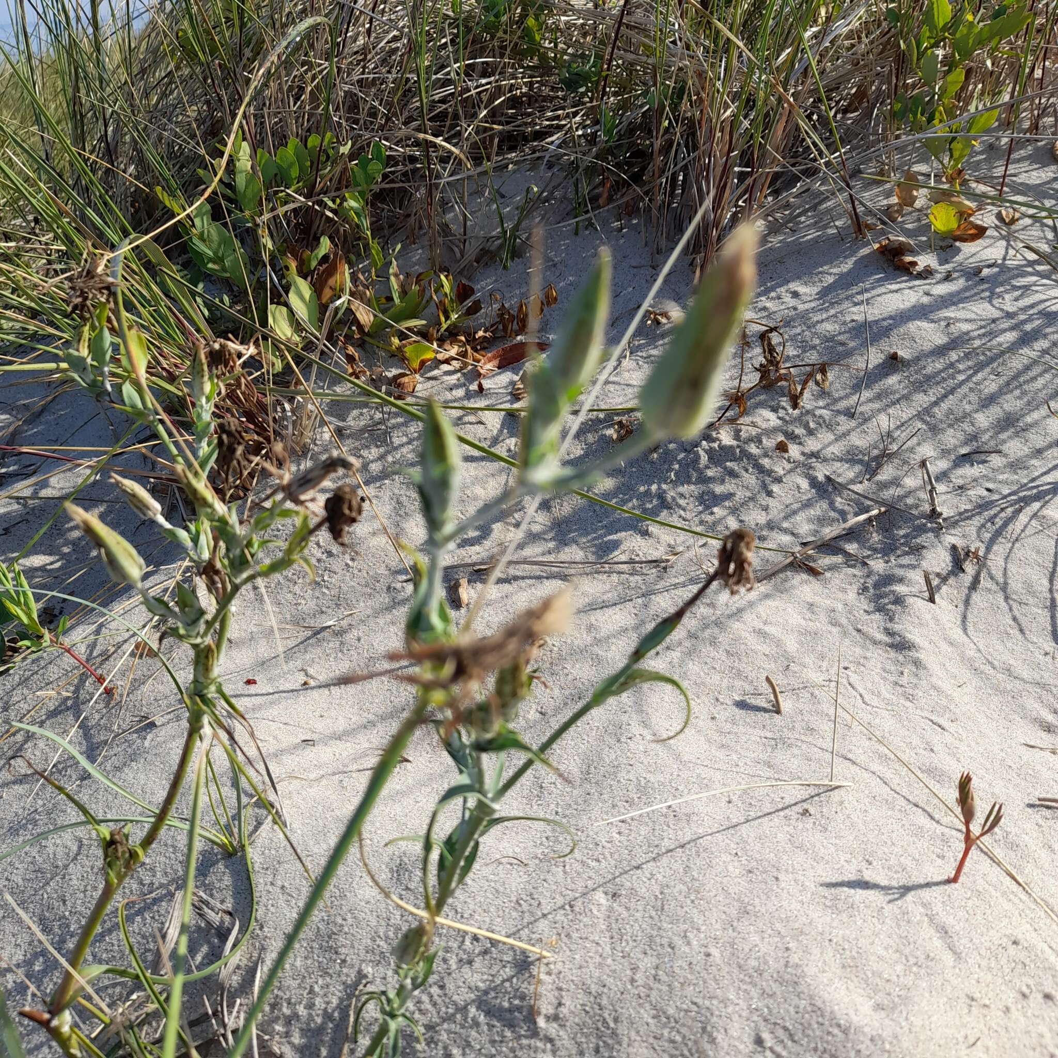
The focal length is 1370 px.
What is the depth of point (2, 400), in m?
0.843
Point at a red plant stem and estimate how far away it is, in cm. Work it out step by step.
Location: (81, 664)
Edge pixels: (48, 633), (112, 692)
Size in the image = √((112 - 48)² + (692 - 633)²) = 87 px
Actual size ≈ 3.9 cm
Distance = focal length · actual size / size in the image = 1370 · 3.9 / 87 = 61.4 cm
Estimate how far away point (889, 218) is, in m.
0.832
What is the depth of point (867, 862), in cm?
47.7
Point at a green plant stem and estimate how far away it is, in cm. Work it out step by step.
Location: (112, 888)
Edge pixels: (51, 1012), (199, 720)
Size in the image = √((199 - 51)² + (1012 - 720)²) = 327 px
Actual size ≈ 9.2 cm
Distance = focal length · actual size / size in the image = 1370 · 9.2 / 327 = 38.5 cm
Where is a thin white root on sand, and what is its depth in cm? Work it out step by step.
Location: (730, 791)
Edge pixels: (597, 823), (851, 785)
Size in the image = √((851 - 597)² + (823 - 785)²) = 257 px
Actual size ≈ 9.7 cm
Distance = focal length · actual size / size in the image = 1370 · 9.7 / 257 = 51.7 cm
